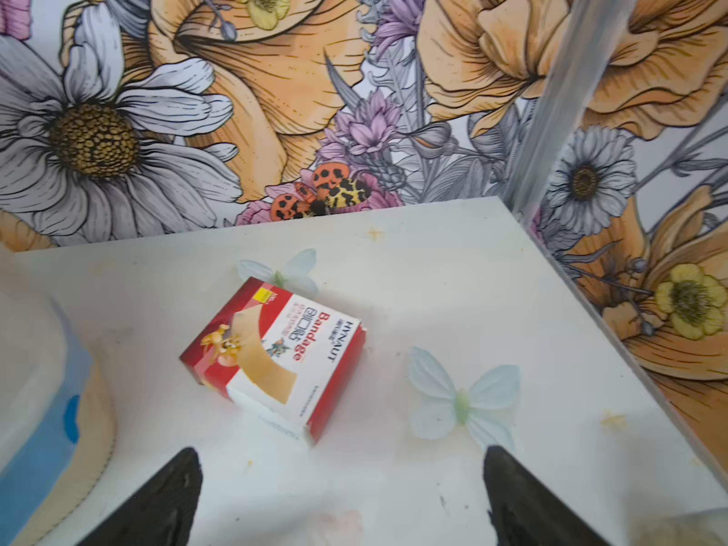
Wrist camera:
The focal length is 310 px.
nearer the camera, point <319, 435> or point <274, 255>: Point <319, 435>
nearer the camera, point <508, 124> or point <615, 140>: Point <615, 140>
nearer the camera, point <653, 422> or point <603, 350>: Point <653, 422>
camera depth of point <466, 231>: 0.432 m
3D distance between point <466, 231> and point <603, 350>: 0.195 m
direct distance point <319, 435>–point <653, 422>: 0.278 m
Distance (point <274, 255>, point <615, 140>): 0.422 m
